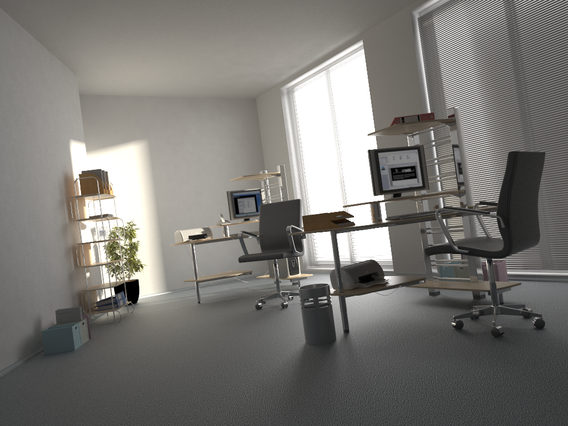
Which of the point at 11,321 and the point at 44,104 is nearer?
the point at 11,321

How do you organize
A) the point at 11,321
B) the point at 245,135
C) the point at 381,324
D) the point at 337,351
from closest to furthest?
the point at 337,351 → the point at 381,324 → the point at 11,321 → the point at 245,135

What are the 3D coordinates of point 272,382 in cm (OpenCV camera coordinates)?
(-6, 88, 256)

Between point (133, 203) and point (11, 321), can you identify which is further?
point (133, 203)

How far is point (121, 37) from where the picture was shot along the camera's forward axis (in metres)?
5.22

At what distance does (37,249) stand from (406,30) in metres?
4.39

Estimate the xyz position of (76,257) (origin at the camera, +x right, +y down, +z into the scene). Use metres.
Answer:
(-2.19, 0.47, 5.20)

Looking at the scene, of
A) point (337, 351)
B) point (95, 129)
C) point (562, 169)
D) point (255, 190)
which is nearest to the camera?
point (337, 351)

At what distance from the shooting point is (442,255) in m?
5.34

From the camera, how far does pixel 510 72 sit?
453 cm

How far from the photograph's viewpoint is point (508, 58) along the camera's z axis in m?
4.54

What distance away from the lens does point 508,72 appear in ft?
14.9

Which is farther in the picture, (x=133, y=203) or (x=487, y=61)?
(x=133, y=203)

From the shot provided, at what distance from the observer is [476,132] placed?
490 centimetres

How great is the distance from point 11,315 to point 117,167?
12.1 feet

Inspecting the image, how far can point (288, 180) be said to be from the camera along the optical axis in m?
7.84

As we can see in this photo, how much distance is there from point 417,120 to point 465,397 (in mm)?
2489

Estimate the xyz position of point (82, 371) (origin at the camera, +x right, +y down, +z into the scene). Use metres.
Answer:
(-1.35, 1.07, 3.30)

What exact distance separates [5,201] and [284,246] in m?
2.59

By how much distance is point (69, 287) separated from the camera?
5044 mm

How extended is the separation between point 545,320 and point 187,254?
5494 millimetres

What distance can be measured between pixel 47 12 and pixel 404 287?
4.29m

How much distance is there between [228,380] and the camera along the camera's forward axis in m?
2.70
